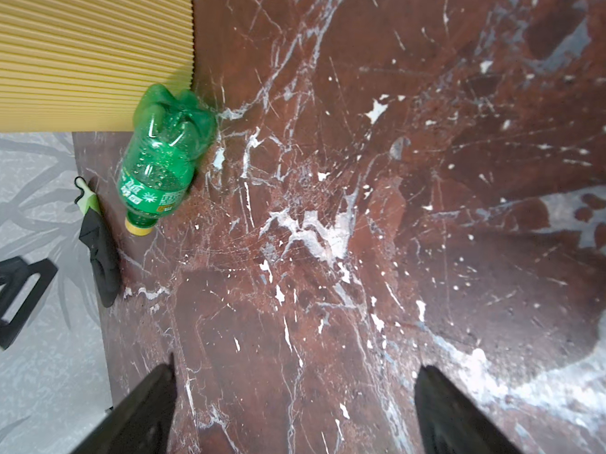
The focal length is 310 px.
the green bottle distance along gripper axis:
18 centimetres
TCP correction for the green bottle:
Left: 10 centimetres, up: 1 centimetre
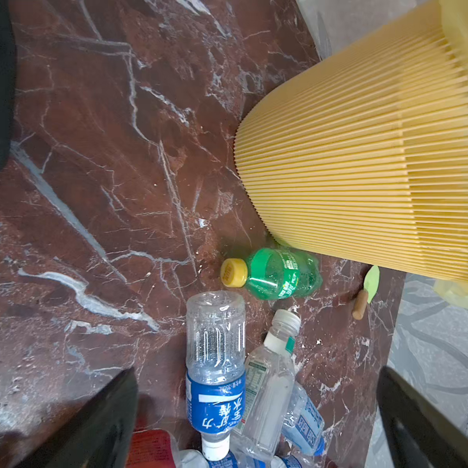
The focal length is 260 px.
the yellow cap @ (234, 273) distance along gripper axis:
18 centimetres
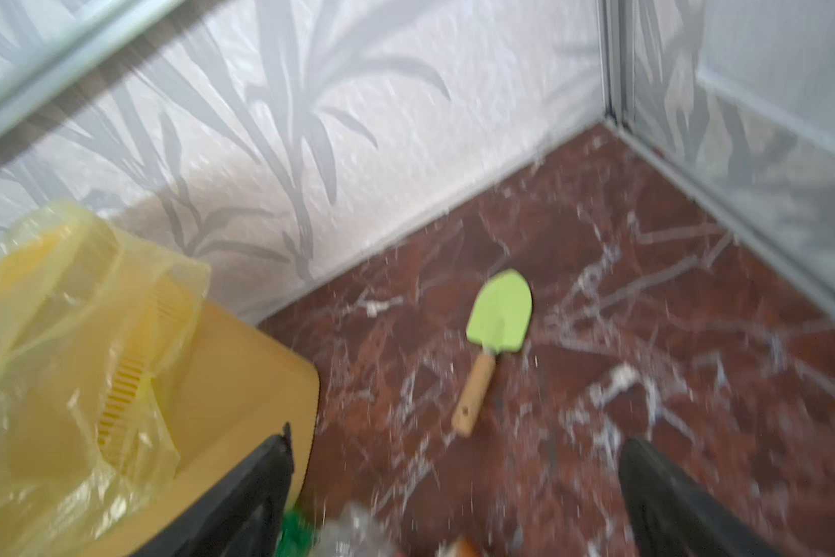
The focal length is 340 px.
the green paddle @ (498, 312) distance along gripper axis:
29 centimetres
